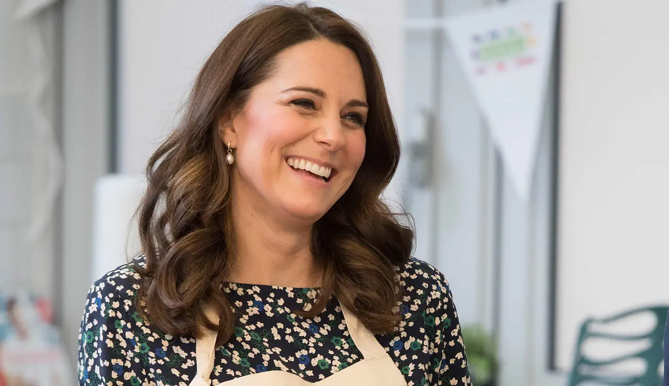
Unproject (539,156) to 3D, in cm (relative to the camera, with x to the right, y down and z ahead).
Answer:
(93, -16, 688)

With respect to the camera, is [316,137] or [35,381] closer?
[316,137]

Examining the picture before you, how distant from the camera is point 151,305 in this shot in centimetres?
290

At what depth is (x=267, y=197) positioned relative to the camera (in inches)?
115

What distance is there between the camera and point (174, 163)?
3148mm

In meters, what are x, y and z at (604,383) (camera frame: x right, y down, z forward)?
(1.10, 0.78, 6.22)

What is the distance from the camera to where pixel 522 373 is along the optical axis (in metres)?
7.08

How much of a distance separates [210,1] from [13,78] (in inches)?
46.6

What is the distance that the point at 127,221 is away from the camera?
3988 mm

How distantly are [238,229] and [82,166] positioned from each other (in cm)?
399

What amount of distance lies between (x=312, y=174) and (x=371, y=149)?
0.50 m

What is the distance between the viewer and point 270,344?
117 inches

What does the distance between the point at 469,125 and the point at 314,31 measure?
429 cm

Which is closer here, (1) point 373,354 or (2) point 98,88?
(1) point 373,354

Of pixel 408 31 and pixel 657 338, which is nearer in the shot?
pixel 657 338

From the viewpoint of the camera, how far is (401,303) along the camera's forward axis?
10.6 ft

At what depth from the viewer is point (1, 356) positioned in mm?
6172

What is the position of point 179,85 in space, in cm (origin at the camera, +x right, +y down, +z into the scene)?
(-73, -51, 716)

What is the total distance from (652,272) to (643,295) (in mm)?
115

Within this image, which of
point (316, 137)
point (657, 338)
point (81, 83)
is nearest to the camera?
point (316, 137)

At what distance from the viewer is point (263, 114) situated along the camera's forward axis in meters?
2.91

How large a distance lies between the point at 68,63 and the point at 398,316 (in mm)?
3982

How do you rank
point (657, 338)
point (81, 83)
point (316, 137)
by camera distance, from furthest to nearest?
1. point (81, 83)
2. point (657, 338)
3. point (316, 137)
